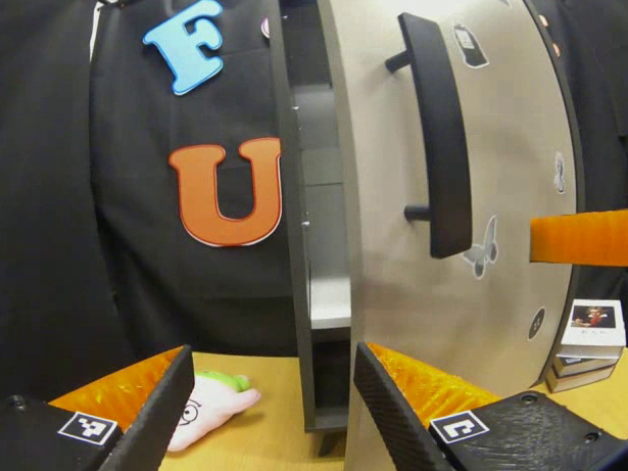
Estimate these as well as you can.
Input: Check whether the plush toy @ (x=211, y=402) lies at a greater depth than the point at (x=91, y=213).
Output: No.
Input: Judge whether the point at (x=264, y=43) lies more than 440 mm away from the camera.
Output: Yes.
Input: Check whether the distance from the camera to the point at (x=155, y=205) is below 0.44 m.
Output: No.
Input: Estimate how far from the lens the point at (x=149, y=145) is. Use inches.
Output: 31.5 in.
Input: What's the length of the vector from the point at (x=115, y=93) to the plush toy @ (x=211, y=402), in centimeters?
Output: 96.8 cm.
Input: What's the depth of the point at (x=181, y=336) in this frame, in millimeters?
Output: 899 mm.
